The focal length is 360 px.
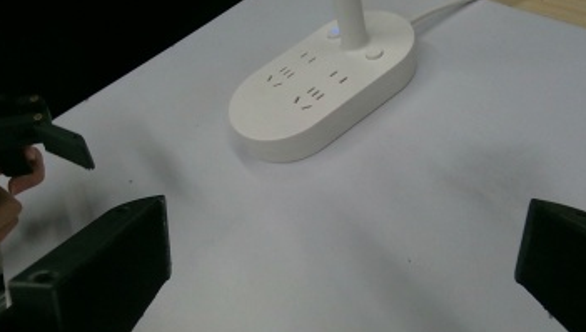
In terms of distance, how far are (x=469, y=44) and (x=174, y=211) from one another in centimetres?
29.8

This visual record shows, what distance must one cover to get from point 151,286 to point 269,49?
37.0 centimetres

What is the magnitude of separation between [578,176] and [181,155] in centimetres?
31.5

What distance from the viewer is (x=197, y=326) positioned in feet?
0.789

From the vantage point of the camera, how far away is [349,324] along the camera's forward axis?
8.28 inches

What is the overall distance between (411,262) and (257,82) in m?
0.204

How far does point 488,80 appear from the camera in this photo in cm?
28.9

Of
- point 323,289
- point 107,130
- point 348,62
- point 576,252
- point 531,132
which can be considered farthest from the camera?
point 107,130

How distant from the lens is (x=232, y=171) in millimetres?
318

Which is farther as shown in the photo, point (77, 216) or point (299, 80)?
point (77, 216)

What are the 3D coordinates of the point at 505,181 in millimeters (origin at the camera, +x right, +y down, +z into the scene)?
(140, 10, 234)

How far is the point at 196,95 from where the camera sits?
40.6 cm

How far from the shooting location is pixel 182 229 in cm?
29.6

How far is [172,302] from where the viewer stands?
25.7cm

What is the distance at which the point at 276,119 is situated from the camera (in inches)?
11.60

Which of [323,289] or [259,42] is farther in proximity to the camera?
[259,42]

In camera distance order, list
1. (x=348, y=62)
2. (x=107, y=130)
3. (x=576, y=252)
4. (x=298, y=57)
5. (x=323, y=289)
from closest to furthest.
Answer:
1. (x=576, y=252)
2. (x=323, y=289)
3. (x=348, y=62)
4. (x=298, y=57)
5. (x=107, y=130)

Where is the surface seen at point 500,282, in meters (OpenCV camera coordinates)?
(0.117, 0.066, 0.198)

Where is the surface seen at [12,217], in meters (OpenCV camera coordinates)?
(-0.226, 0.042, 0.296)

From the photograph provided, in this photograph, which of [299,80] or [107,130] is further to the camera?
[107,130]

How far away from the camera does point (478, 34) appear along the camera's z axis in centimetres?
32.6

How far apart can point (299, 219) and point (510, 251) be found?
13.7cm

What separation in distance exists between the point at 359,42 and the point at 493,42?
4.65 inches
